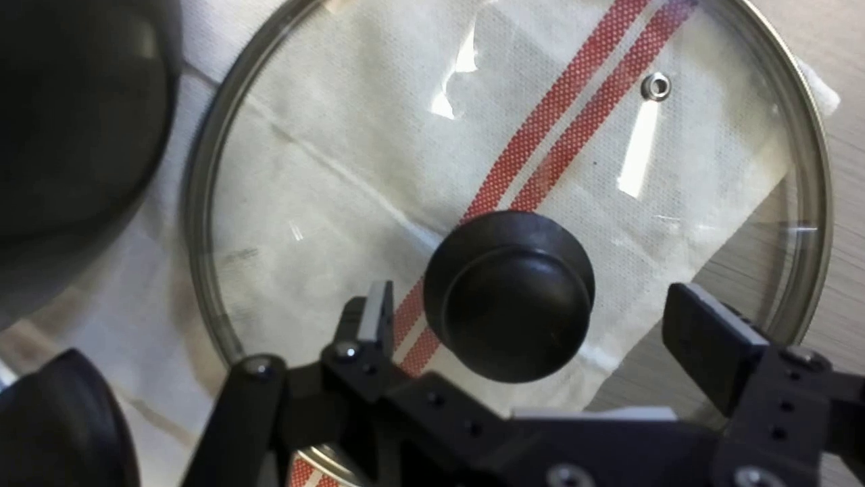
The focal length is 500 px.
The distance between the lens and the black knob at (509, 281) is 15.6 cm.
The black knob at (509, 281) is approximately 5.6 cm in width.
The distance from the lid at (611, 116) to the black knob at (509, 281) is 8.2 cm.
